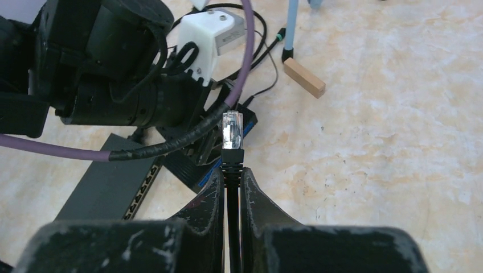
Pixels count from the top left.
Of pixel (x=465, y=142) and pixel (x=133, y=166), pixel (x=133, y=166) is higher.
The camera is 32.9 cm above the table.
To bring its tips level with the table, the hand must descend 18.9 cm.
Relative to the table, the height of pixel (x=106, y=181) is 2.4 cm.
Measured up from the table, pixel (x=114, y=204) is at 2.3 cm.
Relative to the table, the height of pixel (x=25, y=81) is 22.8 cm.
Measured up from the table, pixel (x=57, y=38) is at 24.3 cm.
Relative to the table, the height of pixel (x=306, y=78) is 2.4 cm.
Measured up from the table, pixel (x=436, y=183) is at 0.0 cm.
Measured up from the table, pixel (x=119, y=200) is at 2.3 cm.
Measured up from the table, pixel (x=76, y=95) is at 20.8 cm.
